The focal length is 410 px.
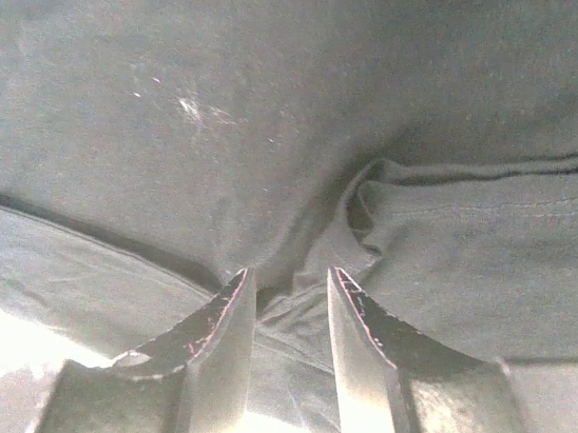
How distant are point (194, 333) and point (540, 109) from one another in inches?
5.26

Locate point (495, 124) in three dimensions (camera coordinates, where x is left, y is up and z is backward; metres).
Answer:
(-0.074, 0.033, -0.146)

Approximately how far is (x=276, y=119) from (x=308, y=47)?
0.105 ft

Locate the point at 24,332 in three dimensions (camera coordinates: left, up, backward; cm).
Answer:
(26.4, -11.6, -40.2)

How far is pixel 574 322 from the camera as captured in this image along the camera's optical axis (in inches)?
6.54

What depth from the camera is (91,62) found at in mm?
206

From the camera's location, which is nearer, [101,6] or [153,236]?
[101,6]

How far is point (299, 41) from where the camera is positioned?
0.160 metres

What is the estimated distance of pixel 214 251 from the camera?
9.31 inches

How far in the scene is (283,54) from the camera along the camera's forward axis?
0.165m

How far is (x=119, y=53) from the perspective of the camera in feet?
0.640

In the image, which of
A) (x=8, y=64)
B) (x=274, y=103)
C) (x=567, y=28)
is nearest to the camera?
(x=567, y=28)

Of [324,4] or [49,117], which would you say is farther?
[49,117]

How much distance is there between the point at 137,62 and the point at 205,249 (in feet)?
0.342

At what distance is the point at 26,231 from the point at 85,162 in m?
0.109

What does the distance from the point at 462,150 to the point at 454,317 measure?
0.083 meters

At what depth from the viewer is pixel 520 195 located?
152 millimetres

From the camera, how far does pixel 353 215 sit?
0.187 metres

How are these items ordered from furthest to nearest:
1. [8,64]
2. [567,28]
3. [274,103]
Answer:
1. [8,64]
2. [274,103]
3. [567,28]

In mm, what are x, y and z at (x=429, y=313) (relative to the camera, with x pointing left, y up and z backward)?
(-68, -47, -196)

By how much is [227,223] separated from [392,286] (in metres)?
0.092

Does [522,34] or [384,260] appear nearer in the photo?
[522,34]

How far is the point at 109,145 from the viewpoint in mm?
227
